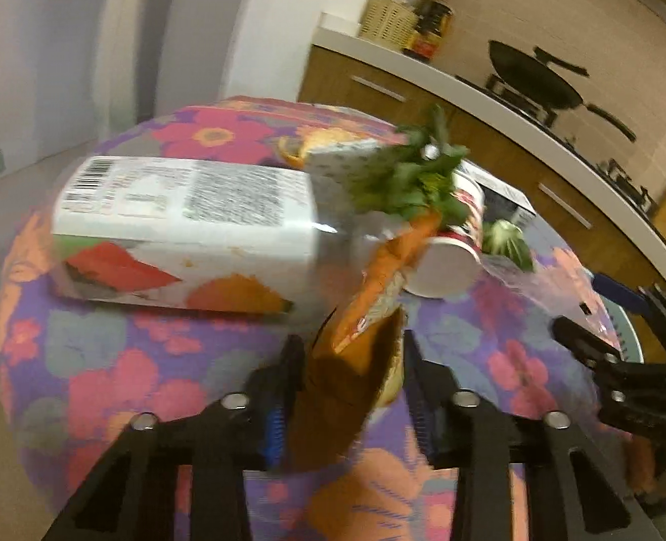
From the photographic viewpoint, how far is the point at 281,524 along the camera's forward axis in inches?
3.51

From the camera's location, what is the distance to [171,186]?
0.359 feet

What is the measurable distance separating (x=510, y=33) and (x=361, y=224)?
3.919 ft

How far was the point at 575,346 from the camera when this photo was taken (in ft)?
0.463

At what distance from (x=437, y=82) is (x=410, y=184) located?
21.23 inches

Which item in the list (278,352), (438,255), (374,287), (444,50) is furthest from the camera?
(444,50)

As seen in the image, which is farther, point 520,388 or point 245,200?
point 520,388

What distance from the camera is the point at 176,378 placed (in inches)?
4.74

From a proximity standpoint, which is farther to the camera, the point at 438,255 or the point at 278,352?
the point at 438,255

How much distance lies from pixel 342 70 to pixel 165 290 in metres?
0.714

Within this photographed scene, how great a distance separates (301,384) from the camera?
4.08 inches

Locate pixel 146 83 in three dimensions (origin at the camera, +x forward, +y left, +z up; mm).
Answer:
(654, 546, 528)

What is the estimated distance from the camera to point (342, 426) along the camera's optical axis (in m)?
0.092

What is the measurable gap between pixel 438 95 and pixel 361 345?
24.54 inches

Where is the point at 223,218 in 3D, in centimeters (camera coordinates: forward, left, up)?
(10.9, 4.1, 1.9)

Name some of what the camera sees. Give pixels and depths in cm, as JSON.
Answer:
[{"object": "crumpled orange snack bag", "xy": [353, 335], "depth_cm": 9.0}]

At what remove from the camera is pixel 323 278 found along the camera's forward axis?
0.133 metres

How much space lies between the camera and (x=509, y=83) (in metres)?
0.631
